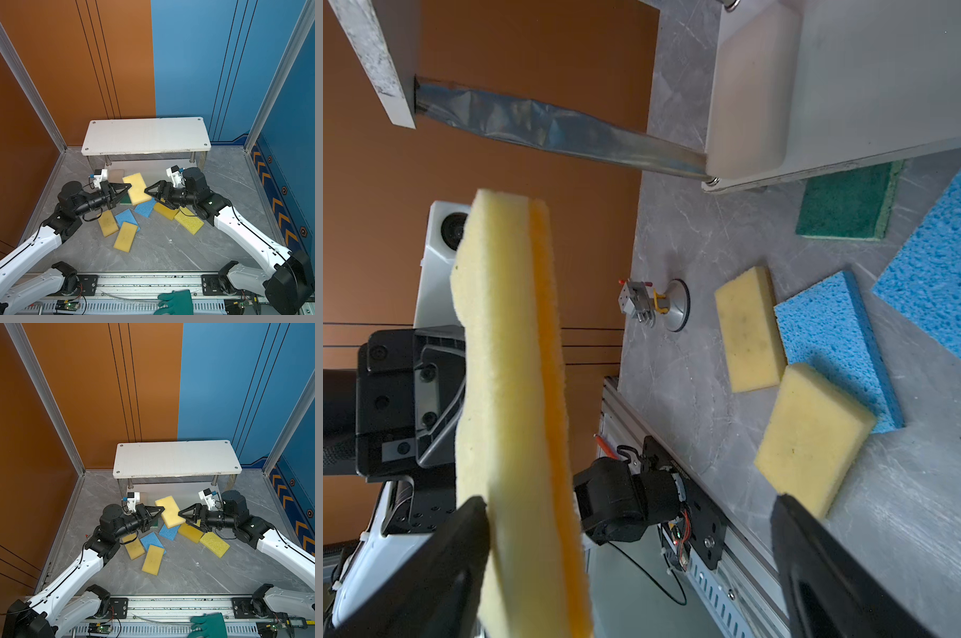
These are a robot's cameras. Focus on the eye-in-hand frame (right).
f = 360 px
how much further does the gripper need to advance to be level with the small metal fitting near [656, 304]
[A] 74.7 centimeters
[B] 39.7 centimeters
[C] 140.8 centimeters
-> B
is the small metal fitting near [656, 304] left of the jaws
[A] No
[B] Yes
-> A
